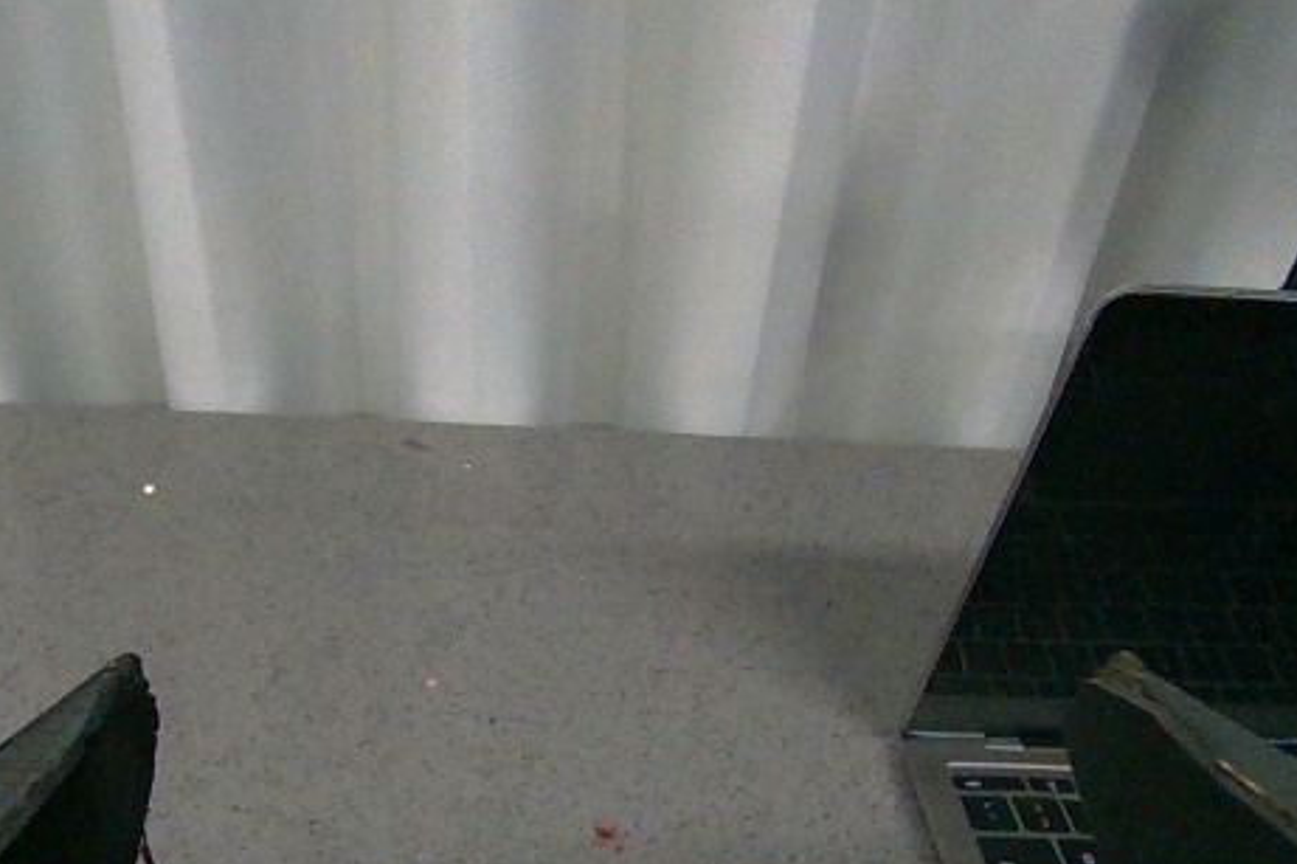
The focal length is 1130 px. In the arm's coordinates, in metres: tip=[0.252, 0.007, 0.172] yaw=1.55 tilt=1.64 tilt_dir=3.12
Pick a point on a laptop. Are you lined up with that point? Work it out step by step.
Laptop: pixel (1185, 614)
Where the gripper would land if it went straight down: below the picture
Error right in the picture ≈ 0.234 m
Error up in the picture ≈ 0.248 m
Picture right, in the arm's axes = (cos(yaw), sin(yaw)) = (cos(1.55), sin(1.55)) = (0.021, 1.000)
Picture up, in the arm's axes = (-sin(yaw), cos(yaw)) = (-1.000, 0.021)
Move = error right × picture right + error up × picture up = 0.234 × (0.021, 1.000) + 0.248 × (-1.000, 0.021) = (-0.243, 0.239) m
Target = tip + move = (0.252, 0.007) + (-0.243, 0.239) = (0.009, 0.246) m
Distance to move = √((-0.243)² + 0.239²) = 0.341 m
Lined up (within 0.02 m)? 0.341 ≥ 0.02, so no
